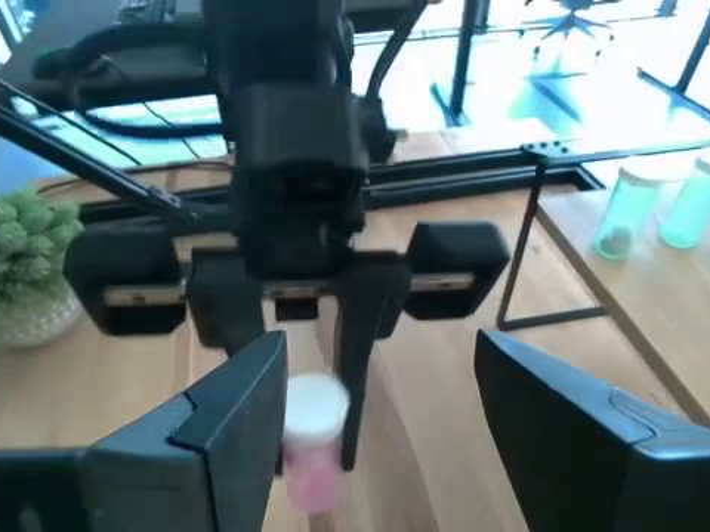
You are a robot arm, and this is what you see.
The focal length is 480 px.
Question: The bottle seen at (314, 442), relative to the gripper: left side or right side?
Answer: left

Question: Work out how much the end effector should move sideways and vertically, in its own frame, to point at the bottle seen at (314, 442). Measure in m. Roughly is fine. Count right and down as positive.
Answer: -0.02, 0.06

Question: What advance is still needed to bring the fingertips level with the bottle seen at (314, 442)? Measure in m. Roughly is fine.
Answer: 0.04

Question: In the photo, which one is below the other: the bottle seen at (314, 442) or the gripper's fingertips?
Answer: the bottle seen at (314, 442)

